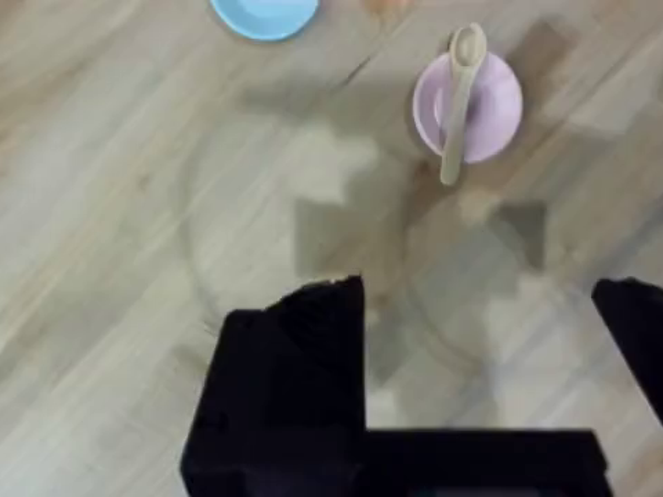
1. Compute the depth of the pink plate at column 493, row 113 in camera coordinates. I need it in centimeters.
36 cm.
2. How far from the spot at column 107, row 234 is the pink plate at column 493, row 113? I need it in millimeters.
299 mm.
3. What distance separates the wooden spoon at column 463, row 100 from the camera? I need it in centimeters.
35 cm.
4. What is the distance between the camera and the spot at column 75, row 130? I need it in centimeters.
38 cm.
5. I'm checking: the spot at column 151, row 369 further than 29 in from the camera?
Nope.
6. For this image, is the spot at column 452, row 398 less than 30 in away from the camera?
Yep.
